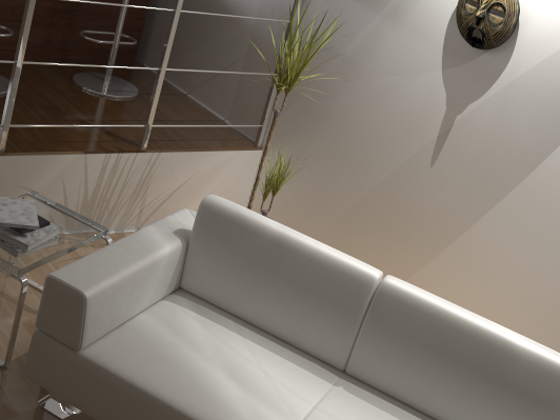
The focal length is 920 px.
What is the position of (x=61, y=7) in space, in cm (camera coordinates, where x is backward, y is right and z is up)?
(-530, -129, 119)

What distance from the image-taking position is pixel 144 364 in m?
3.03

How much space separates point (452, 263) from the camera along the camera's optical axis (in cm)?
417

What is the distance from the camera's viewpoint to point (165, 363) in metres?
3.06

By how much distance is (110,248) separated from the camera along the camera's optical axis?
10.7 feet

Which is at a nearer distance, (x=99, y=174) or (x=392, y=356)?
(x=392, y=356)

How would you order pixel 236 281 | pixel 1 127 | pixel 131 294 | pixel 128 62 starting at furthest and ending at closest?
pixel 128 62, pixel 1 127, pixel 236 281, pixel 131 294

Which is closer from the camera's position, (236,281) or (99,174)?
(236,281)

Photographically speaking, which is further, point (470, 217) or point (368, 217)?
point (368, 217)

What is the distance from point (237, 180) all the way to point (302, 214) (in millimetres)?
437

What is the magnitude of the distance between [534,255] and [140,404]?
177cm

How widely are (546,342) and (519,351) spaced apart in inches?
31.1

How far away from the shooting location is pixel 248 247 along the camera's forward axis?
134 inches

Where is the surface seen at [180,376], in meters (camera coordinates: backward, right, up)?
(-3.03, -0.32, -0.52)

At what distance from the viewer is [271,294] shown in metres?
3.39

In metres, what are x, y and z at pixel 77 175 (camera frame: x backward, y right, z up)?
(-4.36, -0.96, 0.16)

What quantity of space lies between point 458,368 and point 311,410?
51 cm

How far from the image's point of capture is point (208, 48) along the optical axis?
212 inches

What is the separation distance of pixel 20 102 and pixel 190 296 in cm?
175

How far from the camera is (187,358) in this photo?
123 inches

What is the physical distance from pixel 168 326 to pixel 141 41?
3065mm

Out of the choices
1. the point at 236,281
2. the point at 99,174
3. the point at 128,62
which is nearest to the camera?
the point at 236,281

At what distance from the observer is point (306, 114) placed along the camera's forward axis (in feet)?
15.7
